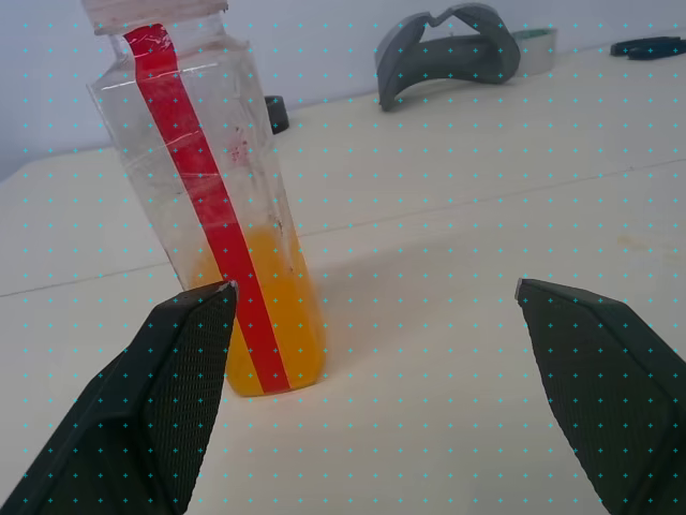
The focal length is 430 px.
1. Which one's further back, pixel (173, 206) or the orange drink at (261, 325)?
the orange drink at (261, 325)
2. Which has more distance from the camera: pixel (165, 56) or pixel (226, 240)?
pixel (226, 240)
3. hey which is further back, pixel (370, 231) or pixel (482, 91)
pixel (482, 91)
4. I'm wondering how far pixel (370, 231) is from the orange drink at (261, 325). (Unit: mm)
~141 mm
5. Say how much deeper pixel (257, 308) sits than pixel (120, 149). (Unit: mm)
~36 mm
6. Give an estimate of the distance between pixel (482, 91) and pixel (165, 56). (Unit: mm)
~504 mm
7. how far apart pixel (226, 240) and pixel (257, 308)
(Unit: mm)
~31 mm
